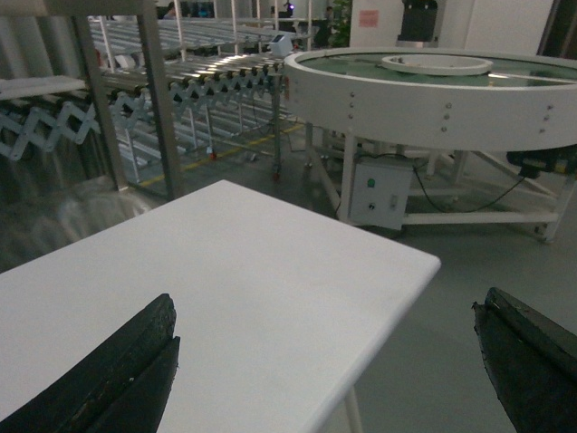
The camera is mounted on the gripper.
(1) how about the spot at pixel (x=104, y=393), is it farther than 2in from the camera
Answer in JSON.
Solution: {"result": true}
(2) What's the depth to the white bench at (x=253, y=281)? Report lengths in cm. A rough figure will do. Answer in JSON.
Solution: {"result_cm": 53}
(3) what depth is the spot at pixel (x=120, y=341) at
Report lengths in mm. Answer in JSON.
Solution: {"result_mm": 79}
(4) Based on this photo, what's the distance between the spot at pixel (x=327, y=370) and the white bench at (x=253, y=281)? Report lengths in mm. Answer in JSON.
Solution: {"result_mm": 184}
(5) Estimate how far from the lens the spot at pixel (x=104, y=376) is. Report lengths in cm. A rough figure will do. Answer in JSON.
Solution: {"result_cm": 7}
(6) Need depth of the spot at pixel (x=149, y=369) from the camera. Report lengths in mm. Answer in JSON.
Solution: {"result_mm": 85}
